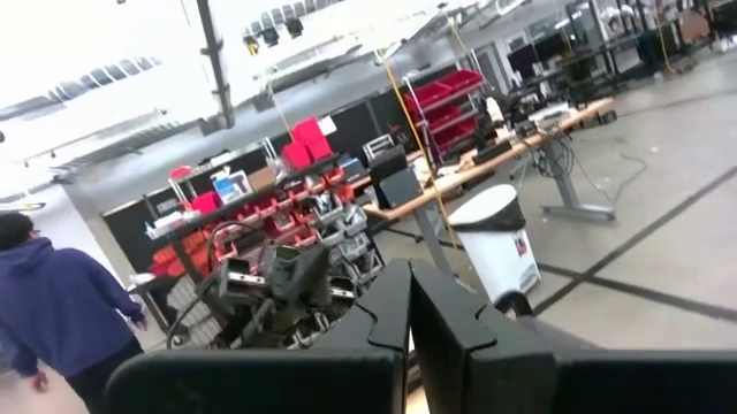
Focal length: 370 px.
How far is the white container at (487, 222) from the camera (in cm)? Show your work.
Real size ≈ 37.2 cm
Edge pixels: (466, 252), (527, 234)
Size in pixels = √((527 − 466)² + (252 − 234)²) = 64 px
Depth = focal length × real size / size in pixels = 370 × 37.2 / 64 = 215.1 cm
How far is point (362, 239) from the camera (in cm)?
227.0
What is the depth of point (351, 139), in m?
4.76
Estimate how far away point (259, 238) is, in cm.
218.0
